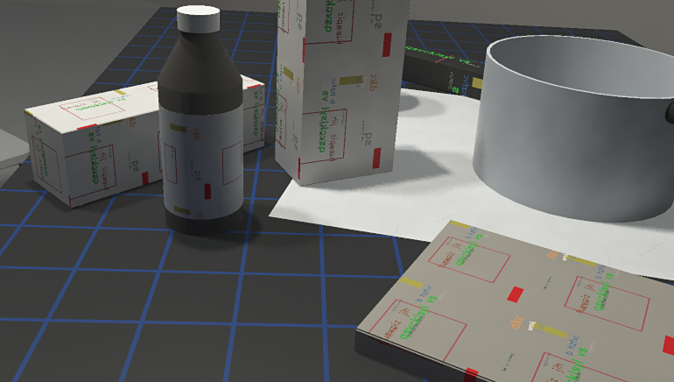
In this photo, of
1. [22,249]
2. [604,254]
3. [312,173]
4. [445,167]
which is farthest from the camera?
[445,167]

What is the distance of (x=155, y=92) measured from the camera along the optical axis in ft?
2.091

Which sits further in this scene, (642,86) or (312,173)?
(642,86)

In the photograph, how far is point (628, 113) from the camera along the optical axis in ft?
1.822

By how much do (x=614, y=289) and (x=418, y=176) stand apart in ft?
0.762

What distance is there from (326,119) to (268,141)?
0.415 feet

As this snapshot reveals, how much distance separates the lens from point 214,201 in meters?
0.534

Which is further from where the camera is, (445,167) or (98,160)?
(445,167)

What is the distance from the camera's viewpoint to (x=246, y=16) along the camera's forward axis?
1.223 meters

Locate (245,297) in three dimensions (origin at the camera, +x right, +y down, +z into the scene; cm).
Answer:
(-6.3, 7.3, 47.6)

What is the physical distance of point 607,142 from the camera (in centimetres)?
56.8

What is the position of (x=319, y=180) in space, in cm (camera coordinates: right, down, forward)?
(-1.7, -0.9, 63.8)

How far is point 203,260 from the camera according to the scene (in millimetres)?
514

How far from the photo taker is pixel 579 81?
74.2cm

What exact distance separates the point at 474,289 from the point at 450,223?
0.297 feet

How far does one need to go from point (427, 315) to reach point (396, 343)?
0.036 metres

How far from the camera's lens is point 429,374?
41.1 cm
